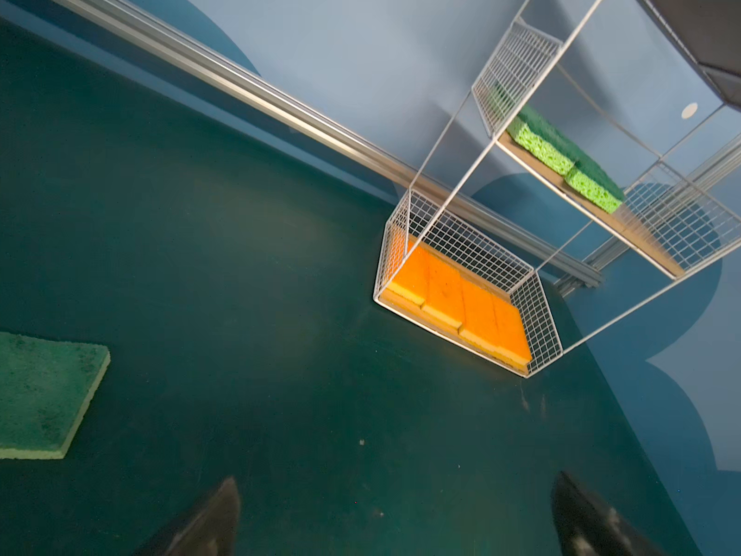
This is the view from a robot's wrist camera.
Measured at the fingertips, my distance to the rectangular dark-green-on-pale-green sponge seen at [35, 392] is 25.4 cm.
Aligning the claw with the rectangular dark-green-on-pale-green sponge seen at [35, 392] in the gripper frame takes 23.2 cm to the left and 5.5 cm down.
